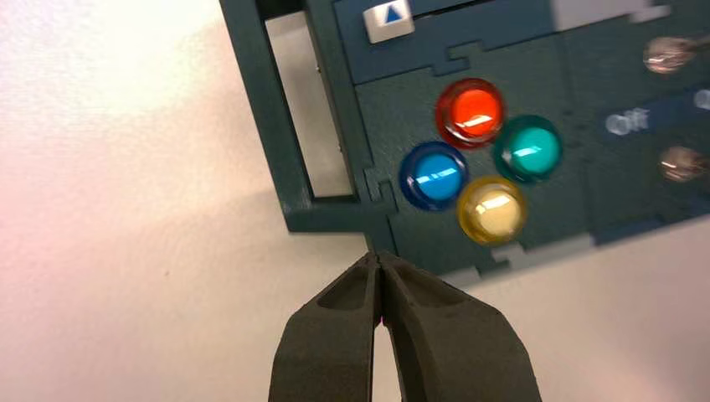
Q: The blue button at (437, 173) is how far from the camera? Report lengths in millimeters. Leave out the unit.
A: 163
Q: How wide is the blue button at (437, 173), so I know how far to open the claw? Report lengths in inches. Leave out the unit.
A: 0.8
